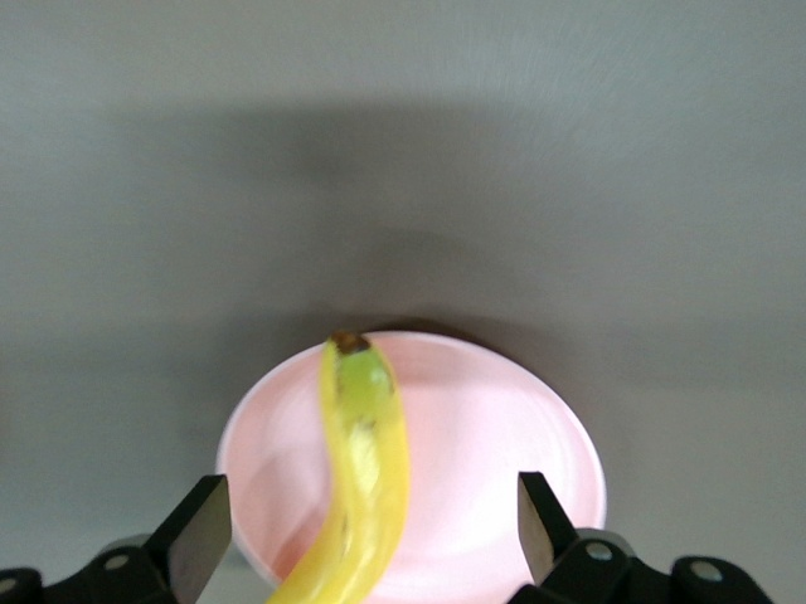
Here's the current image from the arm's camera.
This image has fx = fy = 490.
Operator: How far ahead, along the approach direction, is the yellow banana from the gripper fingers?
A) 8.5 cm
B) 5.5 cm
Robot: B
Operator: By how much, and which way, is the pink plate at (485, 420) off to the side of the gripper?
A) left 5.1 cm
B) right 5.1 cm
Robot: B
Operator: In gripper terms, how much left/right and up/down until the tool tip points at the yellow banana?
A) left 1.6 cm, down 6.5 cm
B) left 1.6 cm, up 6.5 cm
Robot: A
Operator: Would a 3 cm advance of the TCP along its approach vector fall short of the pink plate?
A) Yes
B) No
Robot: A
